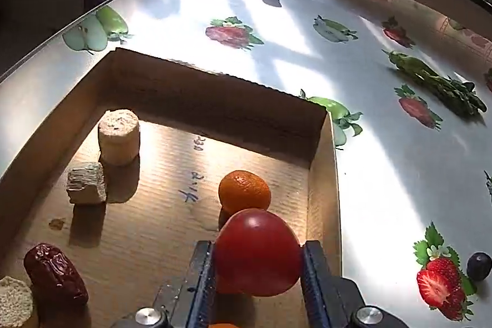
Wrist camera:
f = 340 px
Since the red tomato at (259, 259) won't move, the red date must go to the right in the image to meet it.
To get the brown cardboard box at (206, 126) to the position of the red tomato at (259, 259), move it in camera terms 4.4 cm right, 6.0 cm down and 18.1 cm back.
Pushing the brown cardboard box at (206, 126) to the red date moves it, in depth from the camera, closer
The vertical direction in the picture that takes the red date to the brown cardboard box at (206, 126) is up.
